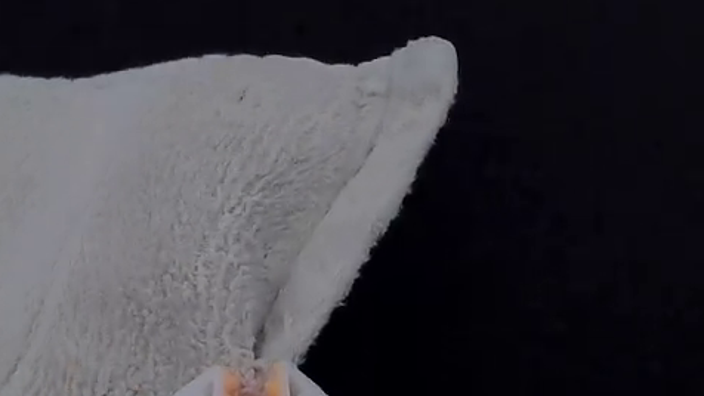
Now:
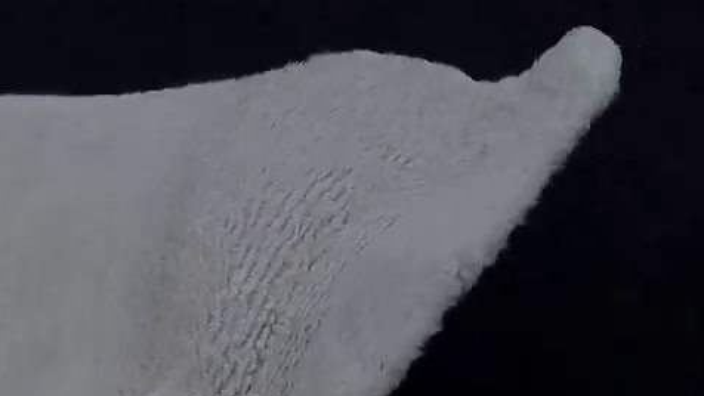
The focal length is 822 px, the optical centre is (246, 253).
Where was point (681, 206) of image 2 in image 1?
out of view
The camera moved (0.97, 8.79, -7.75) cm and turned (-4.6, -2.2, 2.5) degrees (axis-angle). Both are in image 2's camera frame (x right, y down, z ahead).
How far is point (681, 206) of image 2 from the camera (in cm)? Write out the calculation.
Match in image 1: out of view, so can't triangulate
Depth ≈ 18.9 cm
